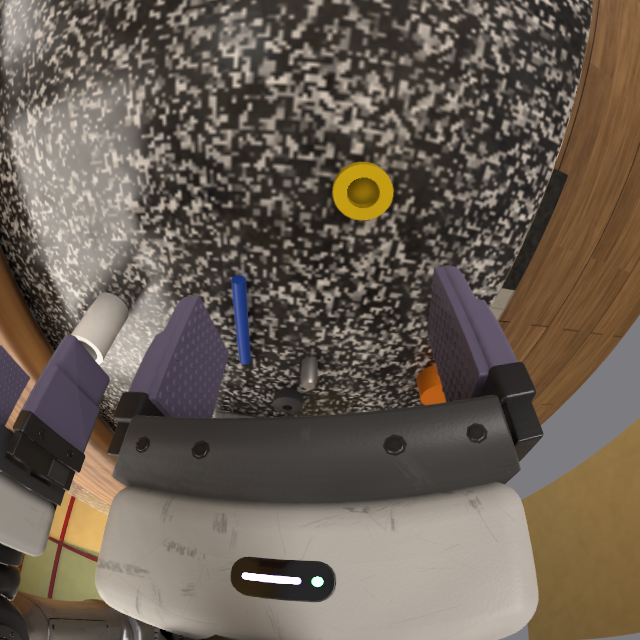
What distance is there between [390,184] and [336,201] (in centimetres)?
3.8

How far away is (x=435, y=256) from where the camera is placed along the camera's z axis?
0.755ft

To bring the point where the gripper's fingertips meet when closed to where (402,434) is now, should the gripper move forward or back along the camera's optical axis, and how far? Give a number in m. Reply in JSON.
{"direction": "back", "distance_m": 0.071}

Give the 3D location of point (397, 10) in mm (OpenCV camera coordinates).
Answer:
(45, -178, 113)

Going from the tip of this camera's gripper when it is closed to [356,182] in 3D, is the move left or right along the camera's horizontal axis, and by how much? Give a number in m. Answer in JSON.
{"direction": "right", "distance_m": 0.025}

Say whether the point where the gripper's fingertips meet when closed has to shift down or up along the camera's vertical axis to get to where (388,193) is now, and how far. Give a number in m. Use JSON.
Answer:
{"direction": "up", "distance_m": 0.081}

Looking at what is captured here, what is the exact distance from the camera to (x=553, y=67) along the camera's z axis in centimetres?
11.7

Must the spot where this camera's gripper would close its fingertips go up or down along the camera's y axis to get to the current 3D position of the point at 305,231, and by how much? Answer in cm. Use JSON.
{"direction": "up", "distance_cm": 6.2}

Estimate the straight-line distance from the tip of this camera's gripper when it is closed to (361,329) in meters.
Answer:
0.160

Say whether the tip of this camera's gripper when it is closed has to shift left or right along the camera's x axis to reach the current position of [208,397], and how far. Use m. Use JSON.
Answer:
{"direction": "left", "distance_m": 0.046}

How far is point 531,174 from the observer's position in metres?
0.176

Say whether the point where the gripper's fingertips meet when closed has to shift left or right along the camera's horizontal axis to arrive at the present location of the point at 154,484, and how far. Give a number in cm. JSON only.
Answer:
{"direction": "left", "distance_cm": 3.7}

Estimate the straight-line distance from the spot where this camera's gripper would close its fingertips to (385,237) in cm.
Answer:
11.8

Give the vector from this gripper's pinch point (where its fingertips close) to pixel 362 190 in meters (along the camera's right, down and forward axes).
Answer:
(0.029, -0.085, 0.066)

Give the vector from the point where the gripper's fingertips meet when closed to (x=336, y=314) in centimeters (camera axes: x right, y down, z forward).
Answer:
(1.5, -0.3, 14.2)

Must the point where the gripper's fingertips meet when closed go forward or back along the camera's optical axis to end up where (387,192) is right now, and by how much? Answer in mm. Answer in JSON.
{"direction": "forward", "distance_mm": 59}

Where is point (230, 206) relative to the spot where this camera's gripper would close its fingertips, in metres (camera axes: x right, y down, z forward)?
(-0.063, -0.079, 0.075)

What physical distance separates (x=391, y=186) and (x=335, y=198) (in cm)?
3.8

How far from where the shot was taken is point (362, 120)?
6.47 inches

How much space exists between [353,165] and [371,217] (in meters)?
0.039
